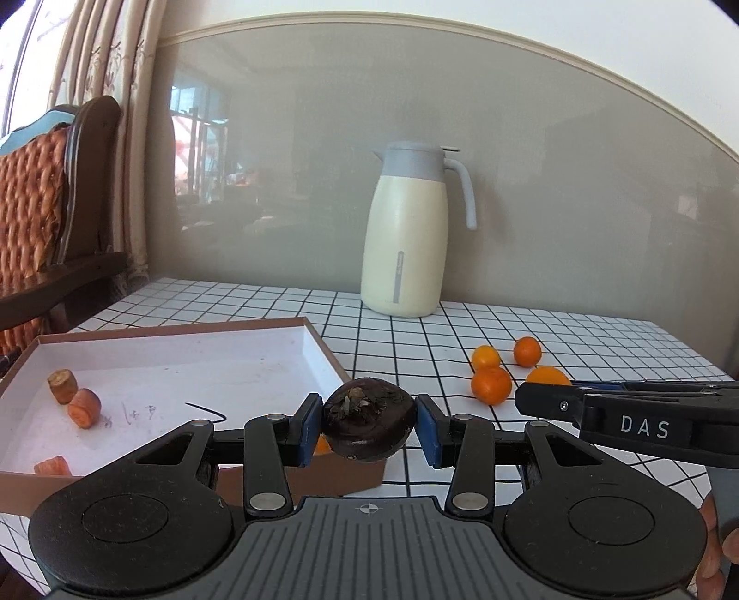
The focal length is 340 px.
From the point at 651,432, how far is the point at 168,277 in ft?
2.587

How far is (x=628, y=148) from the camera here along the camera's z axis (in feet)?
1.727

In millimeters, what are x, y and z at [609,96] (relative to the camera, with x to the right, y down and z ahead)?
(517, -480, 488)

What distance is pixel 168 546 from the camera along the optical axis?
0.042 meters

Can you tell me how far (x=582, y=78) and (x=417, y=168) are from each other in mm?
471

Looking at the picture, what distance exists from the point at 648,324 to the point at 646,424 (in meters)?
0.755

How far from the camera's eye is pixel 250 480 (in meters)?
0.067

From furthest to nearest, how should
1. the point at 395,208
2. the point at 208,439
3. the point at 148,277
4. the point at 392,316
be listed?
the point at 148,277 > the point at 392,316 > the point at 395,208 > the point at 208,439

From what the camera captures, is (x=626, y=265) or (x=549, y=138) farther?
(x=626, y=265)

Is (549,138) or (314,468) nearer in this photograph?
(314,468)

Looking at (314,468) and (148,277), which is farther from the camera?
(148,277)

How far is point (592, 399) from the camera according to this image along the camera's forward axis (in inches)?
4.30

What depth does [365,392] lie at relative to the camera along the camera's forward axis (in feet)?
0.445

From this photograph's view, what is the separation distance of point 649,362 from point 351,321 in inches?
19.68

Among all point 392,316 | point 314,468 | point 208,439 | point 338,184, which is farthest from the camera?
point 338,184

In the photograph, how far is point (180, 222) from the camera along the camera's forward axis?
0.615 meters

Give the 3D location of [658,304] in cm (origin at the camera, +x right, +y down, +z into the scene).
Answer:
(72.8, -3.7, 64.3)

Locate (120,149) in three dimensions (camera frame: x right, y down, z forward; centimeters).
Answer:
(-50.9, -34.6, 50.5)

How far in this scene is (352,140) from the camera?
561 millimetres

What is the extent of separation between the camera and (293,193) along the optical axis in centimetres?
59.6

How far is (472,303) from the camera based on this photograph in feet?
2.048

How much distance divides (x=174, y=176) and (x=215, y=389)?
0.519 metres

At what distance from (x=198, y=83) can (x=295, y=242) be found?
40.7 centimetres
